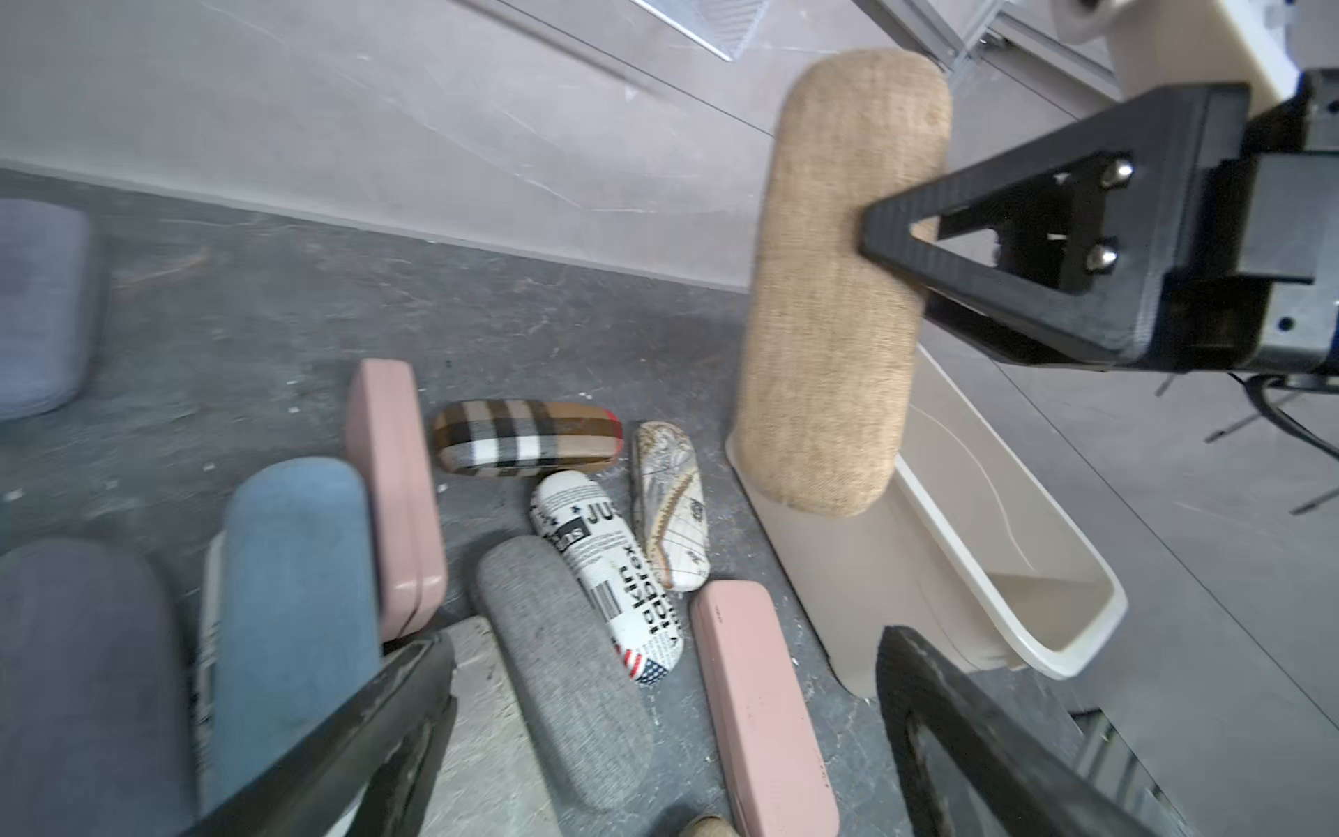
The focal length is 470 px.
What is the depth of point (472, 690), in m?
0.26
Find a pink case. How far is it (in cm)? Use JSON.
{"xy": [783, 800], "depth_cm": 30.1}
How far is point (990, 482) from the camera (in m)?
0.48
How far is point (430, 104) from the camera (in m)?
0.46
